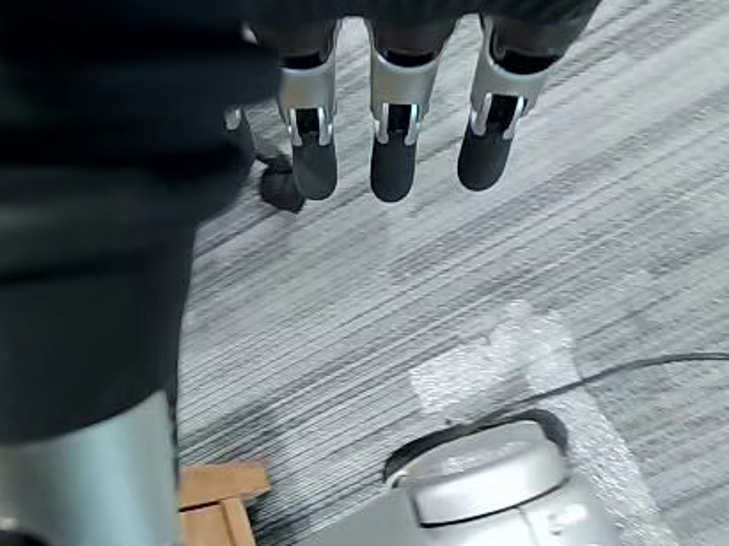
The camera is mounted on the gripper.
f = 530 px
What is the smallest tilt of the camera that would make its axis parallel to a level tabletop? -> 71 degrees.
